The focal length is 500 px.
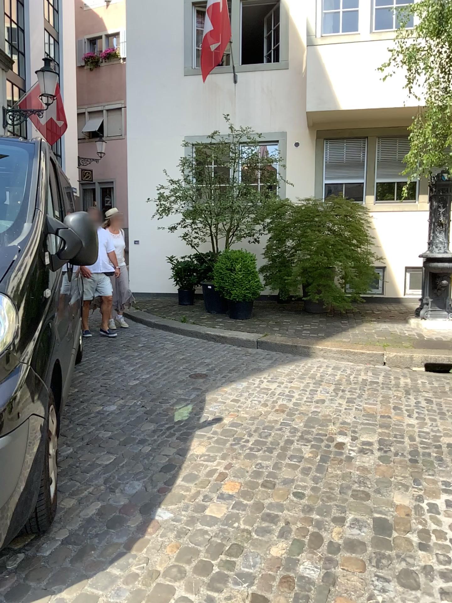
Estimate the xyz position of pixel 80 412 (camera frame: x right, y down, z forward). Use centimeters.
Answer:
(-110, 84, 375)

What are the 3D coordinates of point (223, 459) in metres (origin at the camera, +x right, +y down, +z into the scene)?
(-0.02, 0.96, 3.01)

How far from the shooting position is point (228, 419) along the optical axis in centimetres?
370

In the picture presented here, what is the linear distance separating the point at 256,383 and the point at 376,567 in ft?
8.83

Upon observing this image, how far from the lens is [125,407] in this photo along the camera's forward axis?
3.88m

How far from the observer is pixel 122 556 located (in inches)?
82.4

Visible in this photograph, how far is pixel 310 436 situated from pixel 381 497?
32.8 inches

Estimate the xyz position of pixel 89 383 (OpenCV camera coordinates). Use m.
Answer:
(-1.22, 0.75, 4.45)

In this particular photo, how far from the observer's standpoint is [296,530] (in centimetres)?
230

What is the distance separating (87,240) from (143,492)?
1.34 metres

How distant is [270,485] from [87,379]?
95.6 inches

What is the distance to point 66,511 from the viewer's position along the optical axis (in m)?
2.42

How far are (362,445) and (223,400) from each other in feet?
4.19

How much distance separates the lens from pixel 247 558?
2084 mm

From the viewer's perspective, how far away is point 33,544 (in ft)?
7.11

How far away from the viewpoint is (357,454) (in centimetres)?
311

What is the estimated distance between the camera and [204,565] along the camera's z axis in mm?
2031
